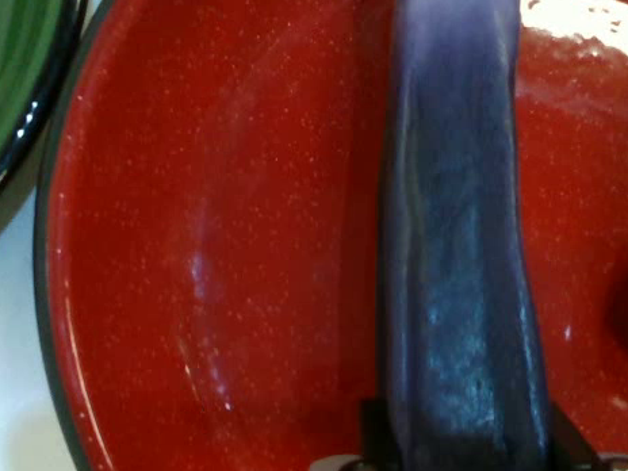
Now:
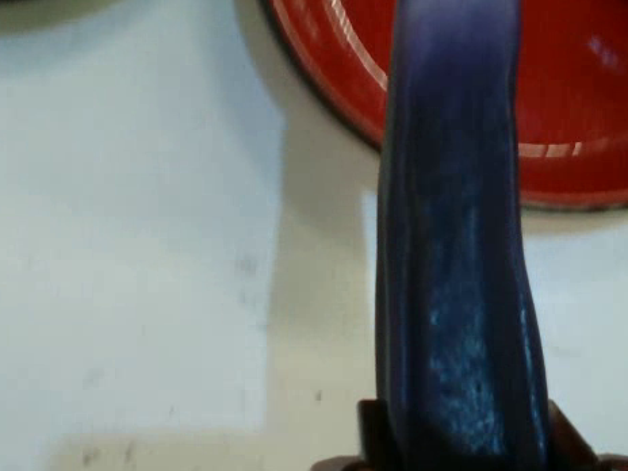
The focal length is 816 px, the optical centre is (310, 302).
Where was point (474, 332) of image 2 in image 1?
moved
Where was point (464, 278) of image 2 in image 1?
moved
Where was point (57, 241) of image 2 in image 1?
out of view
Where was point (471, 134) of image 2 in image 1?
moved
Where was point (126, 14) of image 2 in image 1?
out of view
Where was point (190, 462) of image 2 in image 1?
out of view
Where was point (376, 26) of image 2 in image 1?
[262, 399]
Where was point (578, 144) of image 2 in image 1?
out of view
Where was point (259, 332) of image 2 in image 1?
out of view
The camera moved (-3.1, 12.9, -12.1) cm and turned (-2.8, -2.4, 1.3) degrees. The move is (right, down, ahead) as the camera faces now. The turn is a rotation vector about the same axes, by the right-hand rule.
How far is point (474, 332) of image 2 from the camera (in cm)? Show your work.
Match in image 1: it moved, so can't triangulate
Depth by eye ≈ 16.0 cm
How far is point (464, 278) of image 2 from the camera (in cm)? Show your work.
Match in image 1: it moved, so can't triangulate
Depth by eye ≈ 16.2 cm
